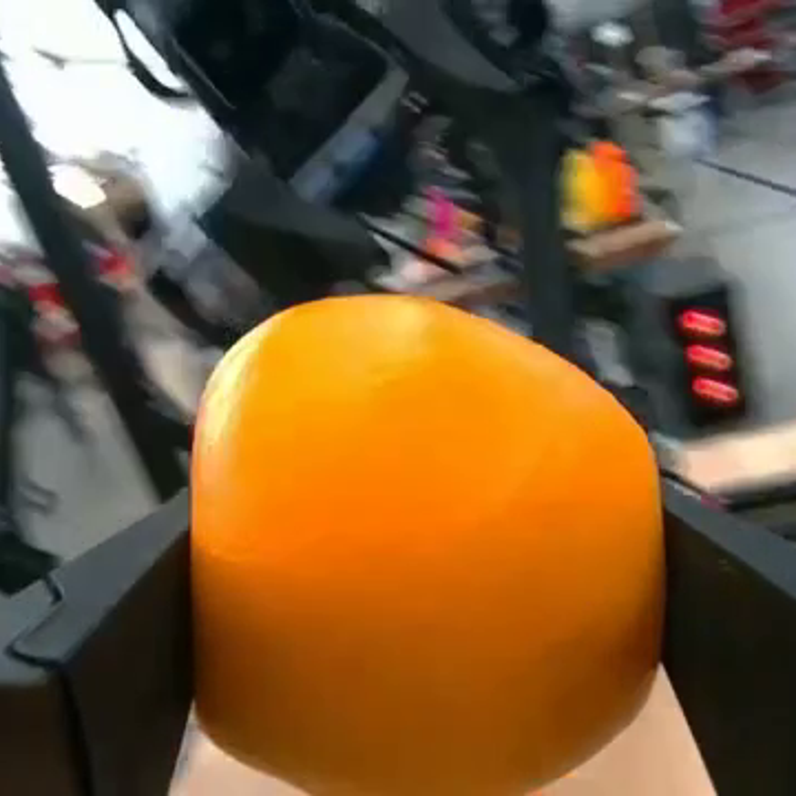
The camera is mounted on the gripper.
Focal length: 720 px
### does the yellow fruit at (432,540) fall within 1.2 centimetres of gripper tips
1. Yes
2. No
2.

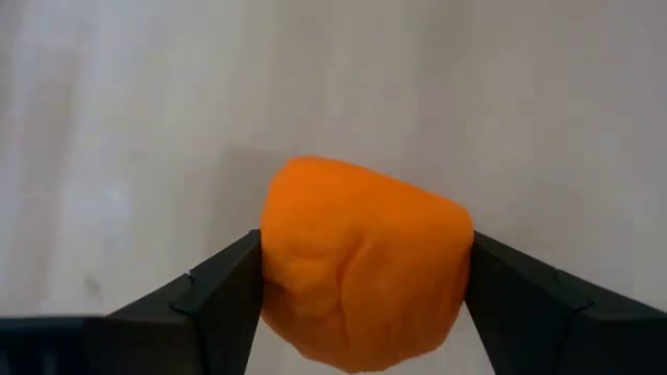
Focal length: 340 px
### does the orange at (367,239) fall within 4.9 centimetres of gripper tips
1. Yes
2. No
1.

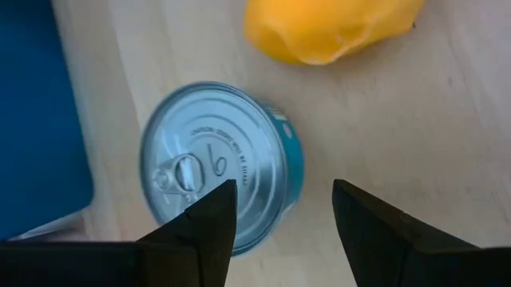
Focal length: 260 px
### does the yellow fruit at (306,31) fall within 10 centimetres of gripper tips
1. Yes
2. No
1.

